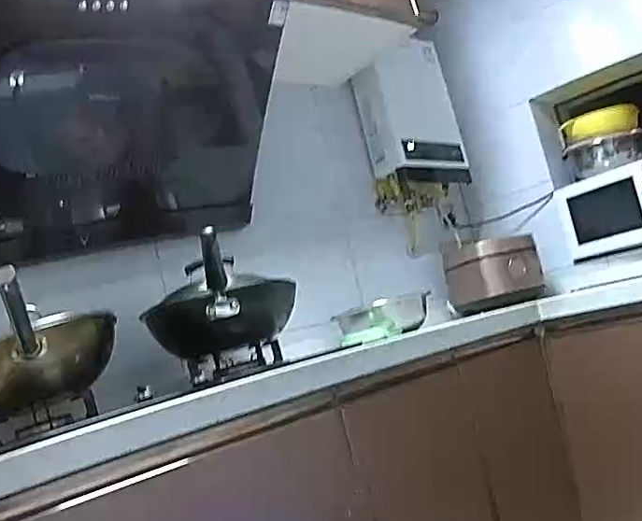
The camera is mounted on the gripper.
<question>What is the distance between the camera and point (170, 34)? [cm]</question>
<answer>114.1 centimeters</answer>
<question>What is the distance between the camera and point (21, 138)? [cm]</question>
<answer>96.1 centimeters</answer>
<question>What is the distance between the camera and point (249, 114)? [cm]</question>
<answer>136.6 centimeters</answer>
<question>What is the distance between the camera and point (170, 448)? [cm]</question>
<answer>72.2 centimeters</answer>
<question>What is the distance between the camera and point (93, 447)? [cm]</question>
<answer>66.0 centimeters</answer>
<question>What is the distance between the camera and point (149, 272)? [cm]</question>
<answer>137.3 centimeters</answer>
